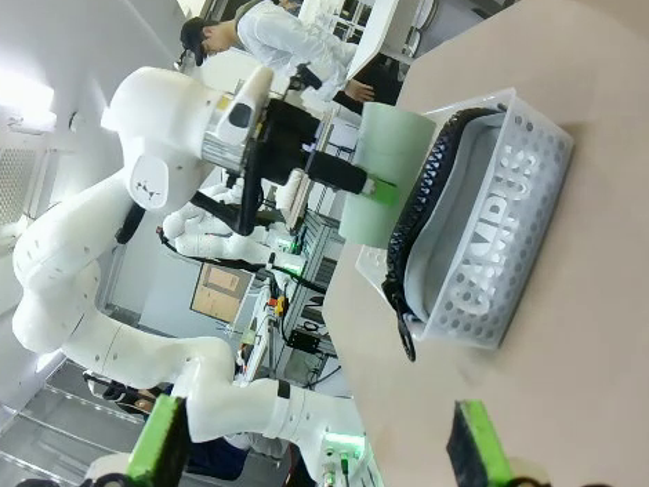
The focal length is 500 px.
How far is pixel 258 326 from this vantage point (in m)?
2.643

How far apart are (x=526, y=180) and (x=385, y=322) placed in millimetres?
371

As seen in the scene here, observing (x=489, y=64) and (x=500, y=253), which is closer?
(x=500, y=253)

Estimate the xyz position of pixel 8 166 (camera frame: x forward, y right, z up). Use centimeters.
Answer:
(244.9, -179.8, 45.6)

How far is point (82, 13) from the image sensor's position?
104.21 inches

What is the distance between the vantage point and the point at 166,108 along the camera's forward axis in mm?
518

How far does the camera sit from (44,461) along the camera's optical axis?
118.34 inches

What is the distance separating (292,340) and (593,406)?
216.2cm

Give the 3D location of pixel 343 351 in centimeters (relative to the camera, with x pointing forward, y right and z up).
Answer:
(84.2, 3.3, -18.4)

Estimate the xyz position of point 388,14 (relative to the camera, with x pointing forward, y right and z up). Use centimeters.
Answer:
(161.5, 23.2, 79.7)

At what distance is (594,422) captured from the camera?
0.263 metres

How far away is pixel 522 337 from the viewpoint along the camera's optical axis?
1.231 feet

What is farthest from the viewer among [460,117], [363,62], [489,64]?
[363,62]

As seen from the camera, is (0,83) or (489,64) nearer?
(489,64)

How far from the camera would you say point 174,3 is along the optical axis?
418.8cm

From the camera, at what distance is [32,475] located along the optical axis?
9.193 ft

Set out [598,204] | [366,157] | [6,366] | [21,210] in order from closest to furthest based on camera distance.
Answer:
[598,204] → [366,157] → [21,210] → [6,366]

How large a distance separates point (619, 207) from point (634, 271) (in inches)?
2.09

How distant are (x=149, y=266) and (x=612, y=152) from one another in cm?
510.8

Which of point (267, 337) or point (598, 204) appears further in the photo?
point (267, 337)

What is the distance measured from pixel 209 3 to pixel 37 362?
13.171 ft

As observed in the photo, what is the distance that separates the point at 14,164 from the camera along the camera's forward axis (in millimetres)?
2511

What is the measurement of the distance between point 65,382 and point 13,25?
3.104 m
